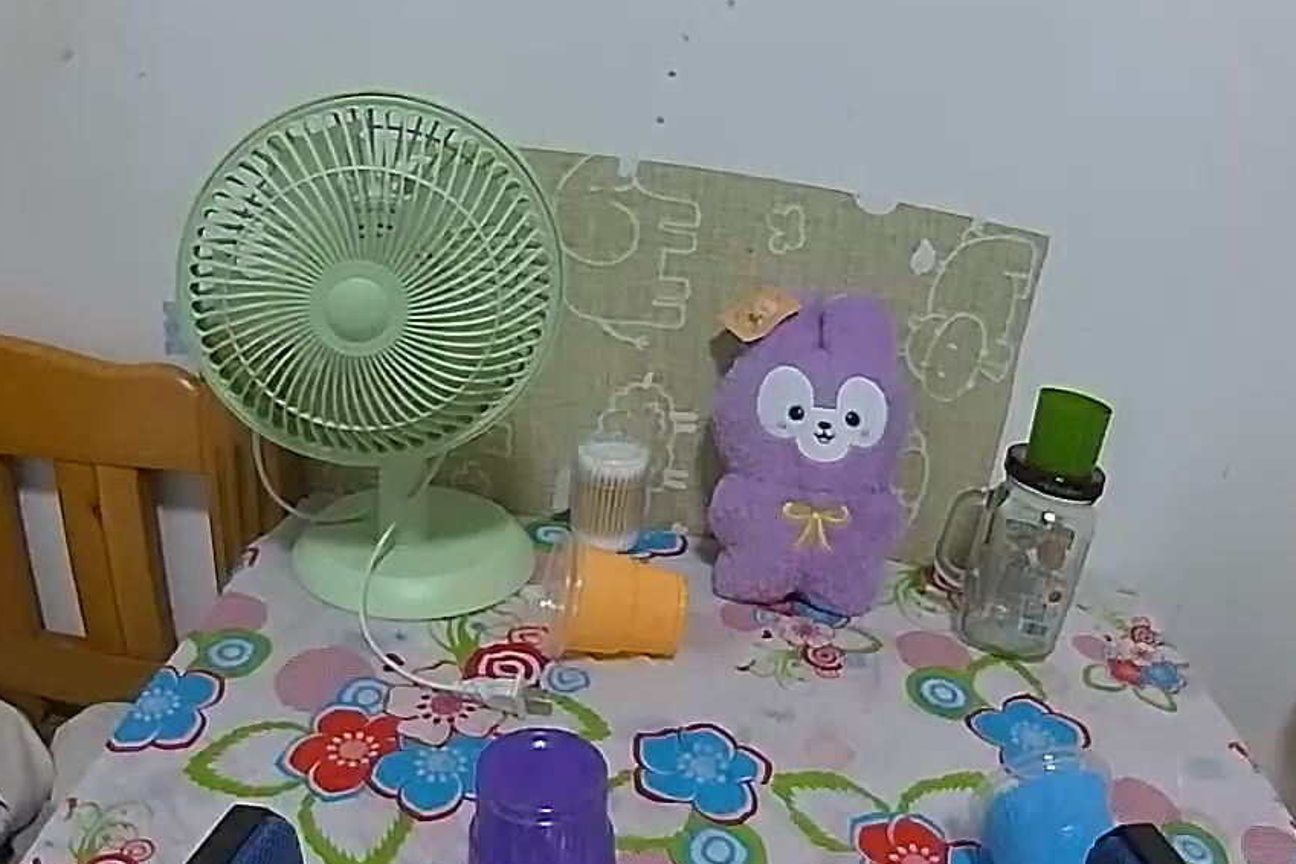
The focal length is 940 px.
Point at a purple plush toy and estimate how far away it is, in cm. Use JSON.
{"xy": [806, 467], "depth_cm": 62.4}
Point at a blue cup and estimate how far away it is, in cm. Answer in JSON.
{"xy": [1046, 849], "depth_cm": 39.2}
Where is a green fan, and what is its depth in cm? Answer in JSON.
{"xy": [371, 338], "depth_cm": 45.8}
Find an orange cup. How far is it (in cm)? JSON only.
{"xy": [623, 605], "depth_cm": 54.9}
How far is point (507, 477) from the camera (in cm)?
72.9
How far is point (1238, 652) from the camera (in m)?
0.817
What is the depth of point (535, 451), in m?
0.720
